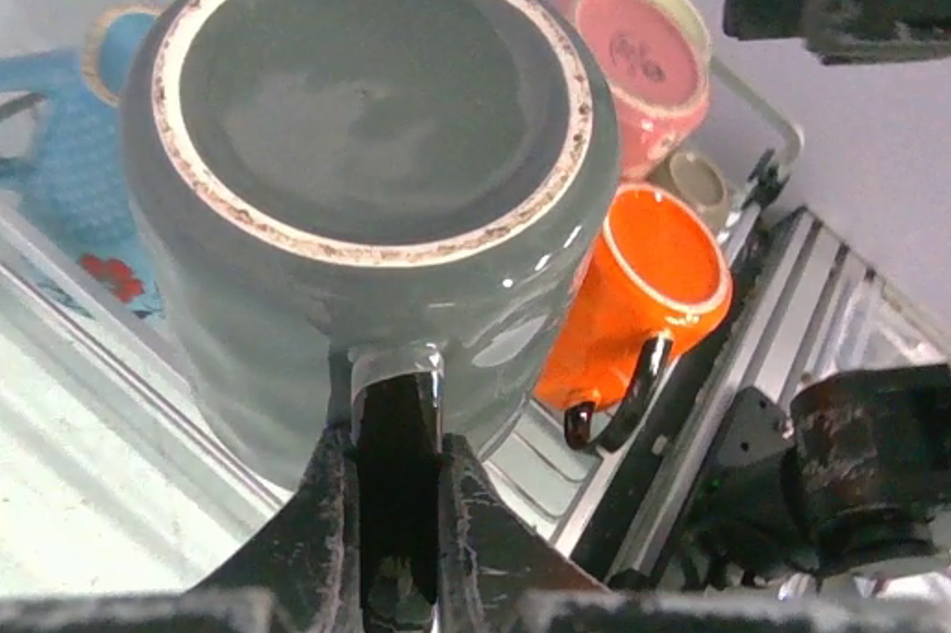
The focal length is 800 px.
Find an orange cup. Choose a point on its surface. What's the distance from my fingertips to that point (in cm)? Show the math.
Where the fingertips would meet: at (415, 451), depth ~ 14.9 cm
Orange cup: at (652, 302), depth ~ 33.0 cm
Ahead = object depth - fingertip depth = 33.0 - 14.9 = 18.1 cm
Right of the fingertips ~ 9.6 cm
Down from the fingertips ~ -4.0 cm
Total distance = sqrt(ahead**2 + right**2 + down**2) = sqrt(18.1**2 + 9.6**2 + (-4.0)**2) = 20.9 cm
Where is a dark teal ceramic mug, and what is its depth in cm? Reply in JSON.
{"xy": [369, 121], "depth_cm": 12.4}
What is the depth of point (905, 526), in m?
0.341
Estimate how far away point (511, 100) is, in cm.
12.7
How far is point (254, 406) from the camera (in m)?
0.138
